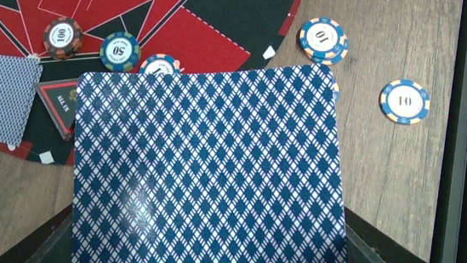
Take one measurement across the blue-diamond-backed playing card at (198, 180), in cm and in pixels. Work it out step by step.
Actual span ≈ 5.8 cm
Edge pixels: (75, 181), (340, 179)
Apparent span = √((340 − 75)² + (181 − 179)²) = 265 px
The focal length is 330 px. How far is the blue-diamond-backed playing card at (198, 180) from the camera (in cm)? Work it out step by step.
Distance = focal length × actual span / apparent span = 330 × 5.8 / 265 = 7.2 cm
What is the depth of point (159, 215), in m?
0.074
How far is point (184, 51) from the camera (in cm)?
33.0
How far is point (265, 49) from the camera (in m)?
0.319
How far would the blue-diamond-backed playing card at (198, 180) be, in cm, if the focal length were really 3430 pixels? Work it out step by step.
Distance = focal length × actual span / apparent span = 3430 × 5.8 / 265 = 75.1 cm
